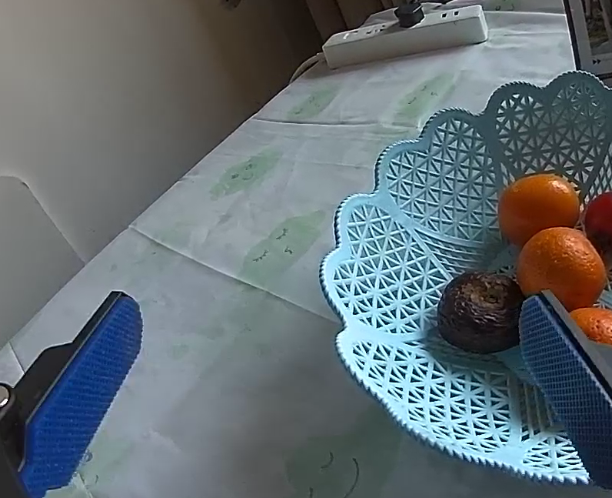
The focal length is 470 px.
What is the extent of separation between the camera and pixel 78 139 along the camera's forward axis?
0.629 m

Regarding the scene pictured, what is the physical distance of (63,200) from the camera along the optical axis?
0.635 m

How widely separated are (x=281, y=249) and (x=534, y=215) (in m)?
0.160

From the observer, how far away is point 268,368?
238 millimetres

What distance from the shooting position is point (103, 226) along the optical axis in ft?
2.262

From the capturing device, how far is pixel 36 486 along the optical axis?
65 millimetres

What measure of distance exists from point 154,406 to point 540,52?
0.415 m

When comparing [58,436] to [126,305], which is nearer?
[58,436]

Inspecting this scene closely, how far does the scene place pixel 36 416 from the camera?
0.229ft

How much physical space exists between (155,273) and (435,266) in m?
0.210

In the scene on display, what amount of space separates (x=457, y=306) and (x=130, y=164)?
631 millimetres

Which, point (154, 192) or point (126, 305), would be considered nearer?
point (126, 305)

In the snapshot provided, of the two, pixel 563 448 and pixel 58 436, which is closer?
pixel 58 436

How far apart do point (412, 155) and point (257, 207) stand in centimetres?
14.9

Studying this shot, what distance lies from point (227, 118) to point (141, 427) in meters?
0.654

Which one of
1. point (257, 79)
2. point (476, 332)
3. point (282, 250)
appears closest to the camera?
point (476, 332)

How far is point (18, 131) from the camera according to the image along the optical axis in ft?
1.843

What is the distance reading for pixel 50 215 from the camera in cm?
62.5

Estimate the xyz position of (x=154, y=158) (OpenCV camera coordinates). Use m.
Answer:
(-0.245, -0.139, 0.724)

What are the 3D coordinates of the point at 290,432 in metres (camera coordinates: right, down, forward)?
(-0.008, 0.085, 0.206)

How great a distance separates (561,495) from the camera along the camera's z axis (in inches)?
5.38

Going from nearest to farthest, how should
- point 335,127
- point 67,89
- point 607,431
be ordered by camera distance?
1. point 607,431
2. point 335,127
3. point 67,89

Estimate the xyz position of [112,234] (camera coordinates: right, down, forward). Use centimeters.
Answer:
(-30.4, -1.5, 70.3)
